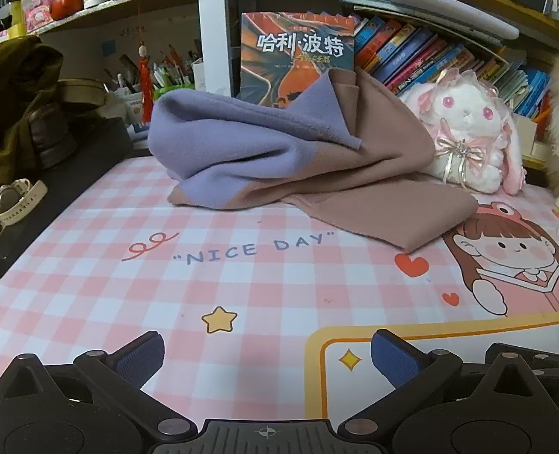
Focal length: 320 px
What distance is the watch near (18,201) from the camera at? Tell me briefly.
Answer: Close to 32 cm.
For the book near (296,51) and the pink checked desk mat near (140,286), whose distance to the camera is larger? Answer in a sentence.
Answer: The book is further away.
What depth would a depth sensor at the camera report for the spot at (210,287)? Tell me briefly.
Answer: Around 25 cm.
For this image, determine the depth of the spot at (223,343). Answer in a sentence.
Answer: The camera is 20 cm from the spot at (223,343).
